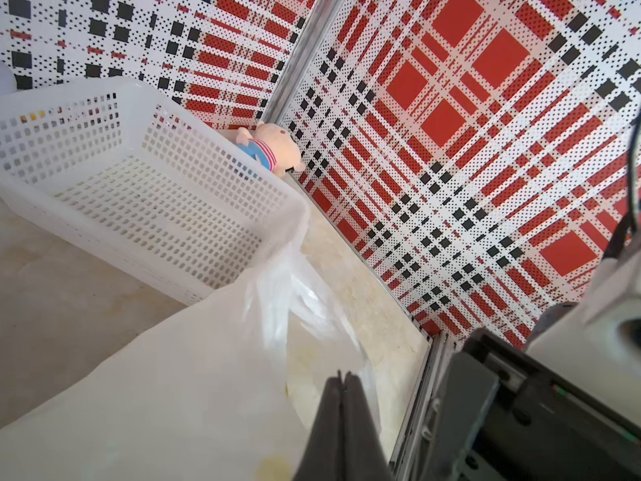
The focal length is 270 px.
Prompt: Give me the range from the camera to the surface at [465, 188]. Roughly is fine.
Response: ~0.58 m

Prompt: Find the distance between the surface at [527, 180] and the camera. Roughly is fine.
Response: ~0.52 m

Prompt: How far into the scene is the surface at [560, 244], counting from the camera? Roughly is fine.
Response: ~0.52 m

